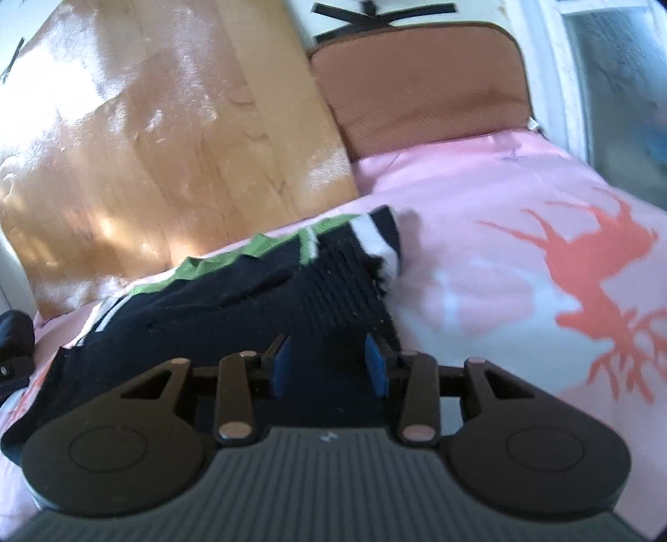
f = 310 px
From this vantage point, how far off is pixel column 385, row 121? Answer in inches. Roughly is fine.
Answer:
14
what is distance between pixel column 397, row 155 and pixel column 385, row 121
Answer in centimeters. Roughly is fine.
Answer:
5
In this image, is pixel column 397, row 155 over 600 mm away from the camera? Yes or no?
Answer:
no
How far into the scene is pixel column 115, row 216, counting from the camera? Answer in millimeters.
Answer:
483
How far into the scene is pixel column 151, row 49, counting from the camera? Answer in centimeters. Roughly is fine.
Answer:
34
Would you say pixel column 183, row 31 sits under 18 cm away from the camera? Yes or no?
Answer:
no
